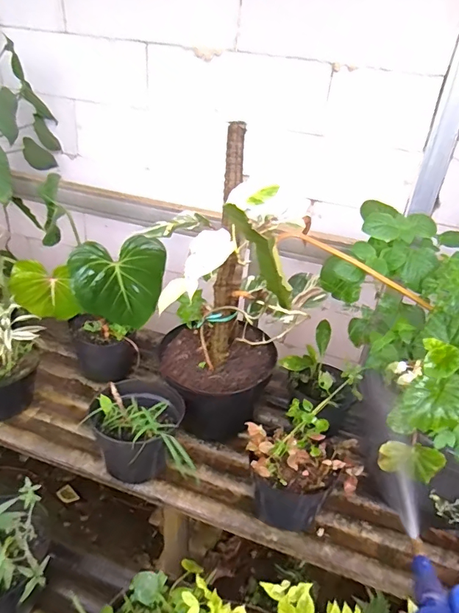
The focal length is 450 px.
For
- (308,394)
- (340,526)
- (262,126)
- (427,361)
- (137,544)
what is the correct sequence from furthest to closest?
(137,544) → (262,126) → (308,394) → (340,526) → (427,361)

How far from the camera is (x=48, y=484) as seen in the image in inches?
71.46

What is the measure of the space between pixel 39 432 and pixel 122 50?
1.221 meters

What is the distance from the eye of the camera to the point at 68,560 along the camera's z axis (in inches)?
43.10

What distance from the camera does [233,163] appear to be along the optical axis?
0.880 m

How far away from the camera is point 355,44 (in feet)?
4.146

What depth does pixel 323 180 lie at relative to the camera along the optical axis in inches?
57.77

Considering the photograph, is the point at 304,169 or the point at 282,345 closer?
the point at 304,169

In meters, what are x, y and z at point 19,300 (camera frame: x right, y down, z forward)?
(-0.468, -0.012, 1.002)

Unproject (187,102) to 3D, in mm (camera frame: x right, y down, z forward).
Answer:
(-138, -674, 1491)

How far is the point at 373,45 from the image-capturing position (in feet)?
4.123

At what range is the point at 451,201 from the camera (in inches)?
54.24

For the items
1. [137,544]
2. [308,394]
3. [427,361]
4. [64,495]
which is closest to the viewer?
[427,361]

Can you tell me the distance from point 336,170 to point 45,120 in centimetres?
102.2

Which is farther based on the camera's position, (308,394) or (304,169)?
(304,169)

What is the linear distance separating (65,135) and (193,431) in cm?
120.0

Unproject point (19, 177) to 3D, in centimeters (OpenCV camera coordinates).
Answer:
(-67.3, -41.4, 144.2)

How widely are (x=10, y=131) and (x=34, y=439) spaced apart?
2.977ft

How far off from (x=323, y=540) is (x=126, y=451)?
0.412m

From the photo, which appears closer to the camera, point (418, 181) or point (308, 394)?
point (308, 394)

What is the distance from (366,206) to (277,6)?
73.6 cm

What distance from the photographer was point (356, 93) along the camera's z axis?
1.324 metres

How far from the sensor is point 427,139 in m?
1.314
